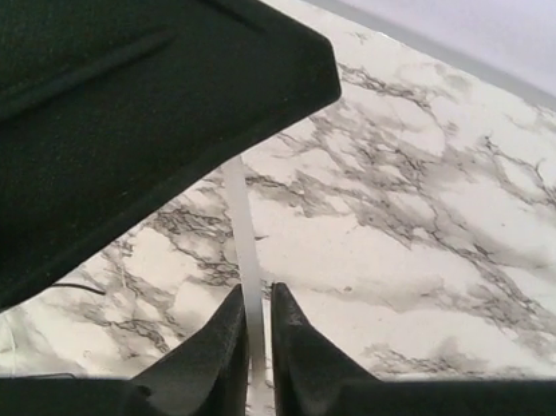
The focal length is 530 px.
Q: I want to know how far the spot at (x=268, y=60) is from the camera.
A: 9.6 centimeters
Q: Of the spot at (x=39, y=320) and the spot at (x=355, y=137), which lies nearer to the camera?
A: The spot at (x=39, y=320)
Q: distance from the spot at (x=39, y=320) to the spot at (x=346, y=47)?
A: 38.9 centimeters
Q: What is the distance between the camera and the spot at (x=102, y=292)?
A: 39.0 centimeters
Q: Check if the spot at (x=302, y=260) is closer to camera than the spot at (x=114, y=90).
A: No
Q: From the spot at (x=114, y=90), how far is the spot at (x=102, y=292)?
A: 33.4 centimeters
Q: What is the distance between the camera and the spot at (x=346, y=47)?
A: 55.1 centimeters
